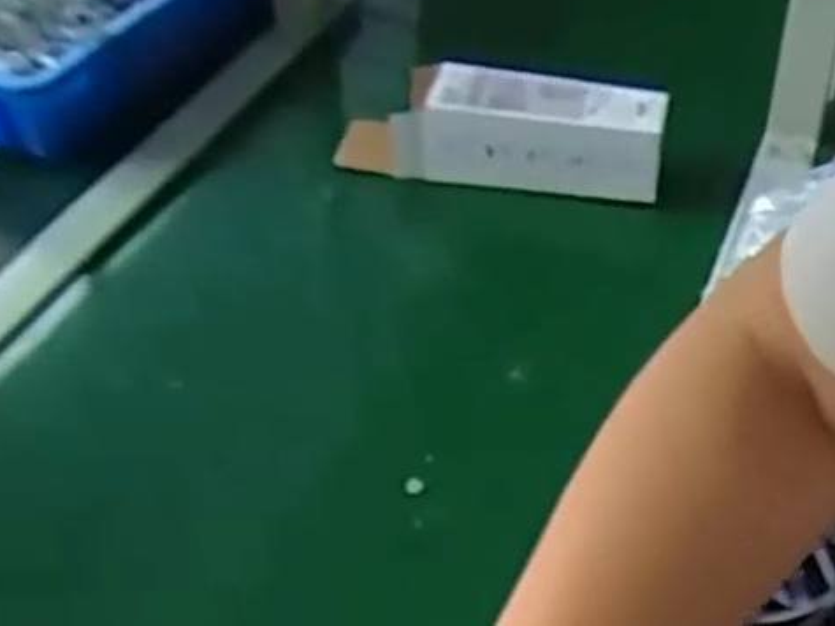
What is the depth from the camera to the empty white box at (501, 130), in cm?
91.6
